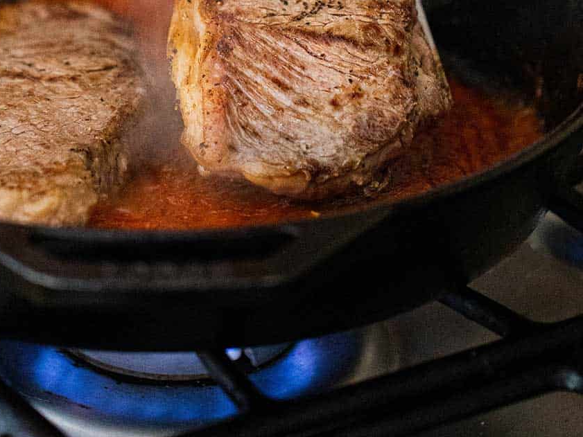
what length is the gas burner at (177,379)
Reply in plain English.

5 inches.

